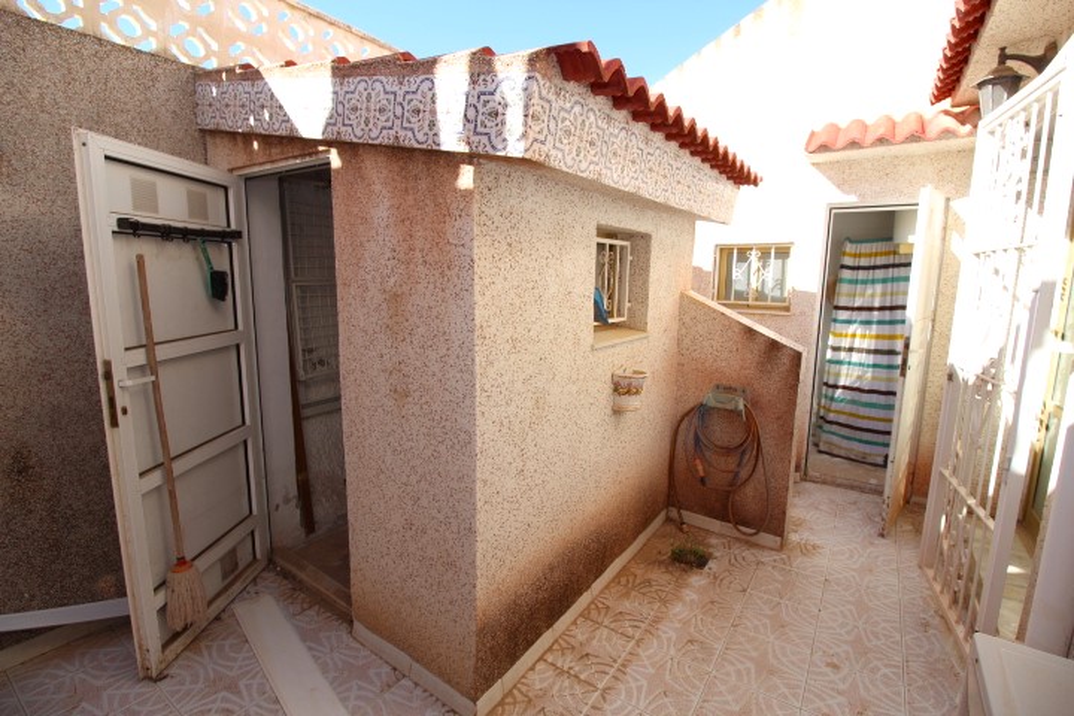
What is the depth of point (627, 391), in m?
3.818
